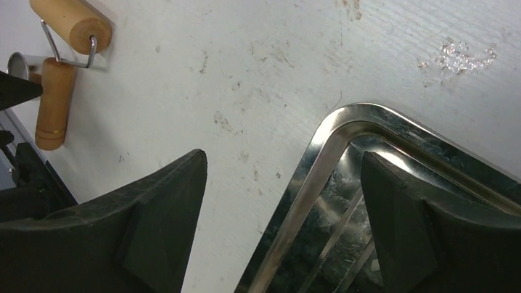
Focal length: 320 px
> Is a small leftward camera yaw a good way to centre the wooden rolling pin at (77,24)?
yes
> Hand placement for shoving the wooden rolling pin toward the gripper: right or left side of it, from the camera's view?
left
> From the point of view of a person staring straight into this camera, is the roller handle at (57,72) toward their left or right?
right
